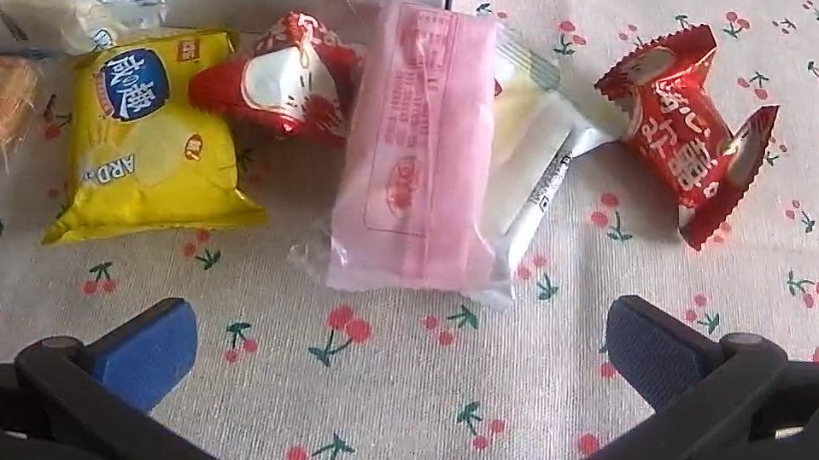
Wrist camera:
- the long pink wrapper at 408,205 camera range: 6.0 inches
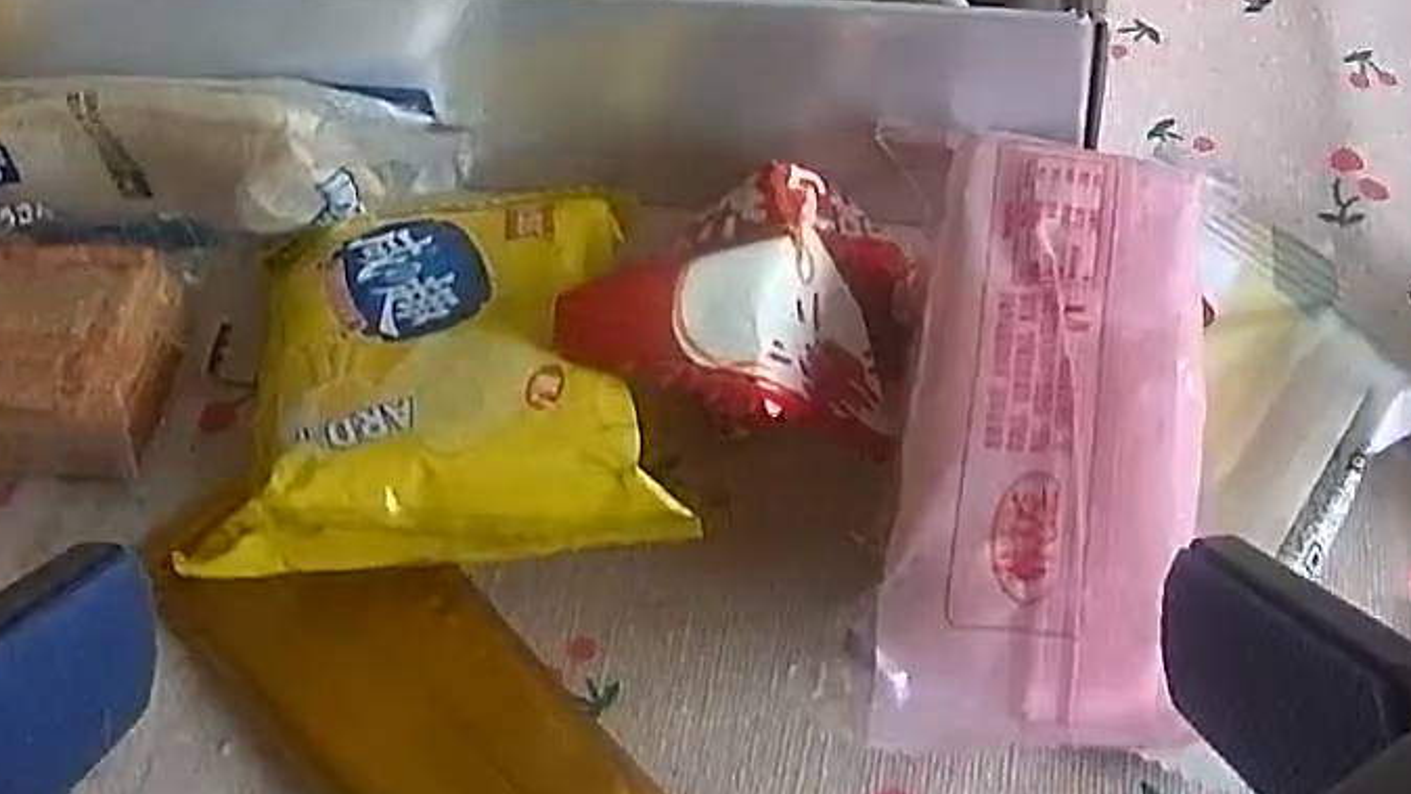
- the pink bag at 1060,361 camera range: 7.5 inches
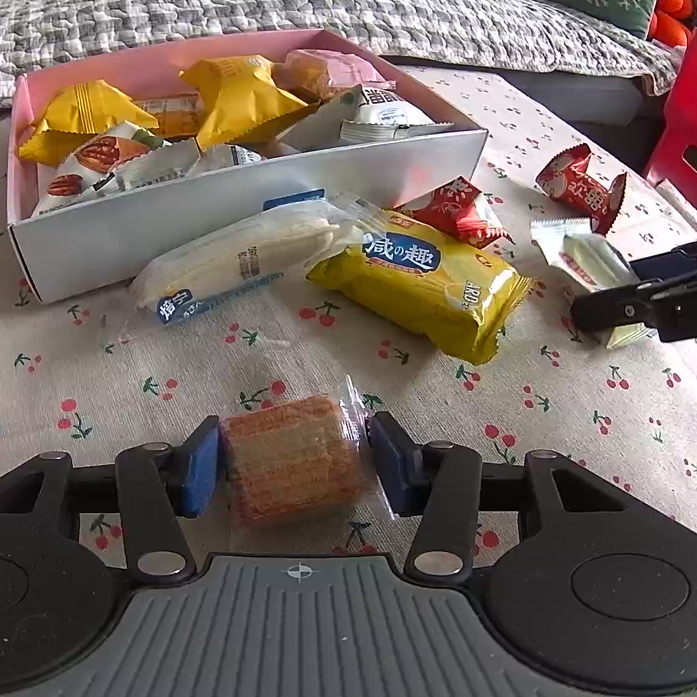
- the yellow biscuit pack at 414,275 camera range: 7.5 inches
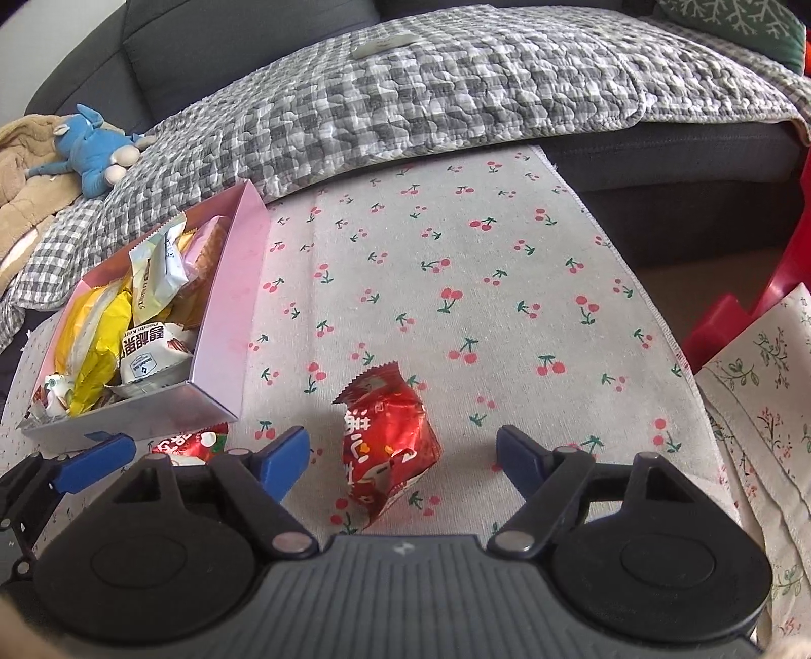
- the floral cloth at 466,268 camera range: 8.8 inches
